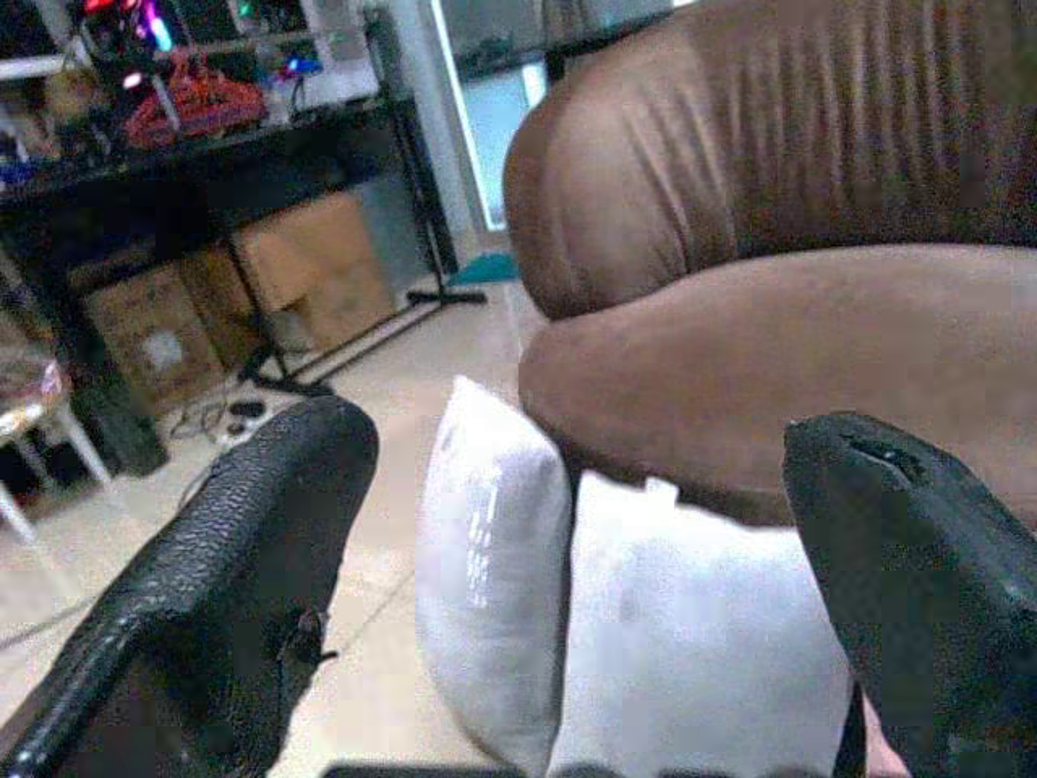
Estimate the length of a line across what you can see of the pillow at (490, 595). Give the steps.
Real size ≈ 38.7 cm
Endpoints: (481, 744), (502, 403)
Apparent size = √((502 − 481)² + (744 − 403)²) = 342 px
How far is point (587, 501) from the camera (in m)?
0.629
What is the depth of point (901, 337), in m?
0.594
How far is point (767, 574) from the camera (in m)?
0.489
